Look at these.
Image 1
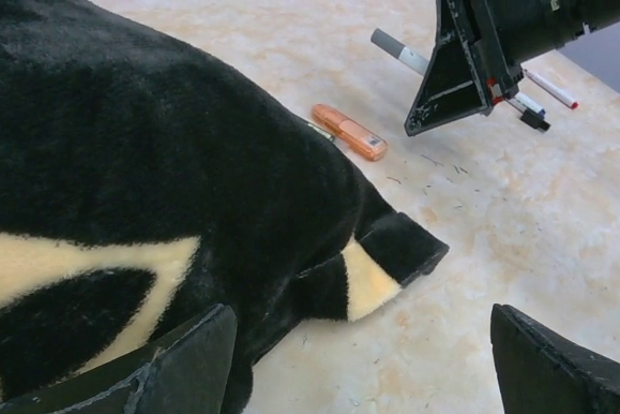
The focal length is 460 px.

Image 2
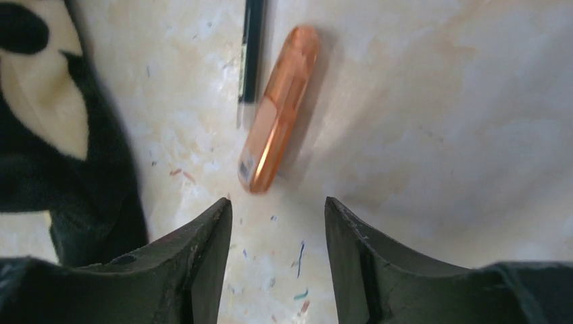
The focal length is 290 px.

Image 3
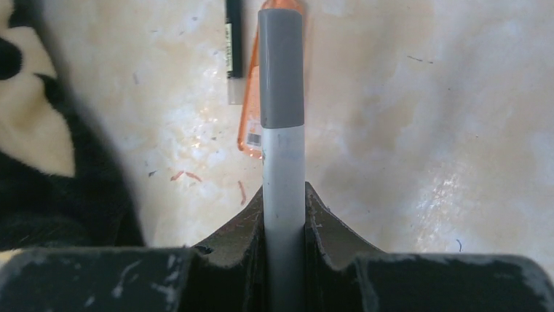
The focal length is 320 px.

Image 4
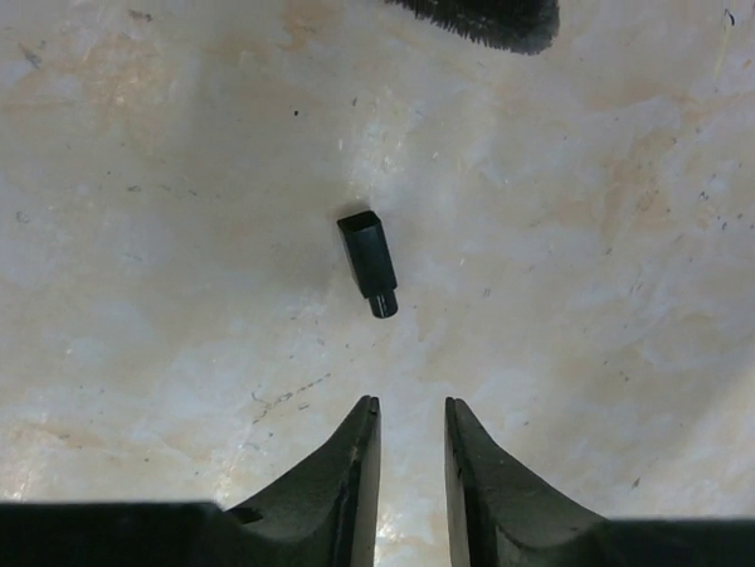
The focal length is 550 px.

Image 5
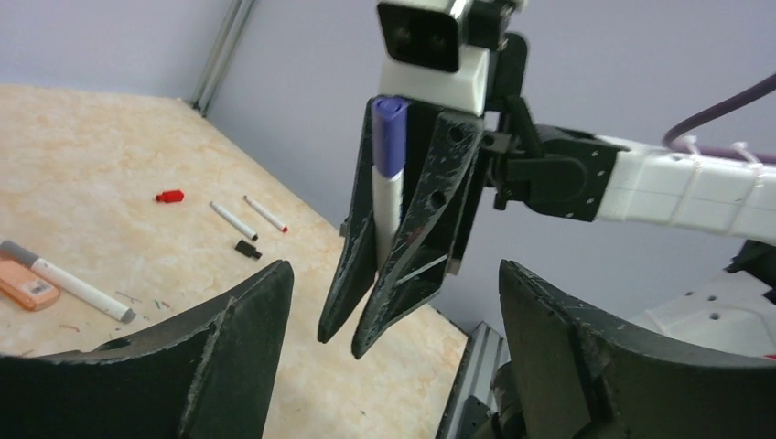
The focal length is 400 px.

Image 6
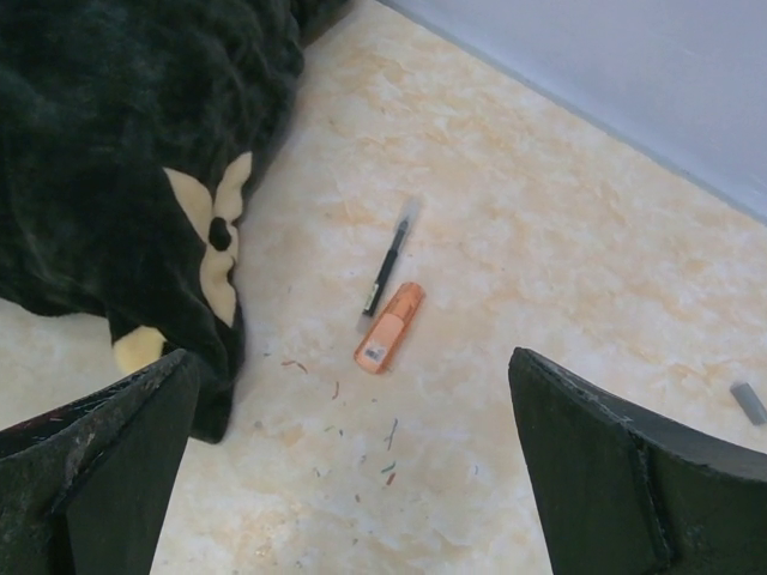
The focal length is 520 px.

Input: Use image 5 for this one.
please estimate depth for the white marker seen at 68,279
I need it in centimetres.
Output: Its depth is about 34 cm.
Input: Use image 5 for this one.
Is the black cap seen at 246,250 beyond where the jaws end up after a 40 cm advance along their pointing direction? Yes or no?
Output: no
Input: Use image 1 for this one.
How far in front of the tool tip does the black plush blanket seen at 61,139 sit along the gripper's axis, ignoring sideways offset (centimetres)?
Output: I'd say 3 cm.
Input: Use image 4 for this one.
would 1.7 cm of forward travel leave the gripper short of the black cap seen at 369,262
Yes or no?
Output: yes
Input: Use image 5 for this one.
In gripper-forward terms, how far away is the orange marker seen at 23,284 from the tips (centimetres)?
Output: 8 cm along the approach axis.
